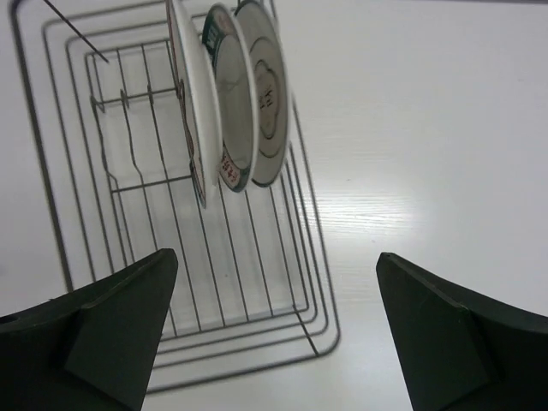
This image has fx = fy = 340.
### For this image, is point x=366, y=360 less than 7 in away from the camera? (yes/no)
no

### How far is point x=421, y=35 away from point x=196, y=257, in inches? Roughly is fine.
17 in

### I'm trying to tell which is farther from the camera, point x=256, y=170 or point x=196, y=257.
point x=196, y=257

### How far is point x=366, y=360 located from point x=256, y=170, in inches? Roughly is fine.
12 in

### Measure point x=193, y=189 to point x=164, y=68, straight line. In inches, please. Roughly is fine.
6 in

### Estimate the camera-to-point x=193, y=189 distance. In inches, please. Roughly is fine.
17 in

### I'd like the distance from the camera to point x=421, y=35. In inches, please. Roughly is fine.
18 in

